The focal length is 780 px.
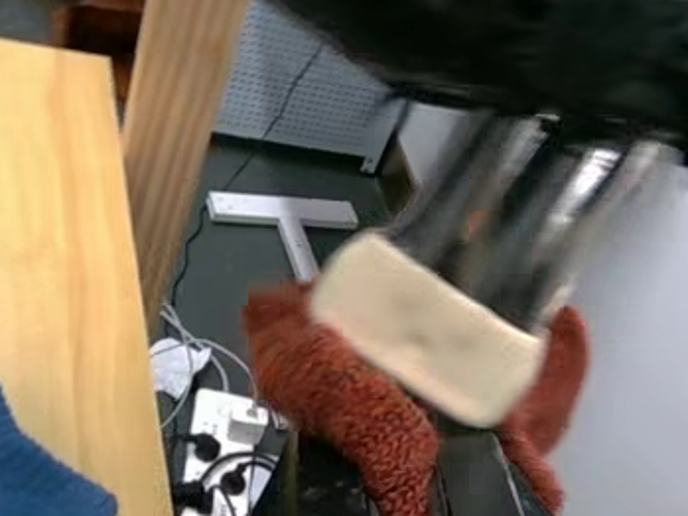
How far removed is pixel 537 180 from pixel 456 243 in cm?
1.1

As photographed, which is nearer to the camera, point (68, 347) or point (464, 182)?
point (464, 182)

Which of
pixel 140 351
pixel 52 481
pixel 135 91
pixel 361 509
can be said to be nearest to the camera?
pixel 361 509

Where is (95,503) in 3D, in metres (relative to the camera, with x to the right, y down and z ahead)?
(-0.095, 0.094, 0.283)

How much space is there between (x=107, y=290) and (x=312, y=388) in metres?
0.33

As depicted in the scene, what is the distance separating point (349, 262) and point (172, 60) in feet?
1.25

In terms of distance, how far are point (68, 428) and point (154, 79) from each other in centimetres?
21.0

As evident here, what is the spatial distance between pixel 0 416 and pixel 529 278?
0.894 ft

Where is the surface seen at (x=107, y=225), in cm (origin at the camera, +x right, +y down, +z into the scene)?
(-12.8, -1.8, 41.3)

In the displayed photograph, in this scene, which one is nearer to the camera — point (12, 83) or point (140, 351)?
point (140, 351)

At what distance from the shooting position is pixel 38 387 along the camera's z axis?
324 mm

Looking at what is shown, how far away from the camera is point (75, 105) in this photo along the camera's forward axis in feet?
1.58

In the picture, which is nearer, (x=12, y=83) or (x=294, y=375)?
(x=294, y=375)

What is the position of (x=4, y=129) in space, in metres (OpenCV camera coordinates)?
(-0.197, -0.075, 0.445)

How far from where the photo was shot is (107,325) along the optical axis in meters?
0.36

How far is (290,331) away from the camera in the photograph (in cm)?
8.1

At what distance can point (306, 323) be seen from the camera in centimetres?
8.1

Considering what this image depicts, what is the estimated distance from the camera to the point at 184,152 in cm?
48.4

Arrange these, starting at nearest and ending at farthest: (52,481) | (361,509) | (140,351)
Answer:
(361,509), (52,481), (140,351)

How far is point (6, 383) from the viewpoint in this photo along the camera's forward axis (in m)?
0.32

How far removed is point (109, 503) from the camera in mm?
285

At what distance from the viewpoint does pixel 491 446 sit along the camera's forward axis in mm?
77
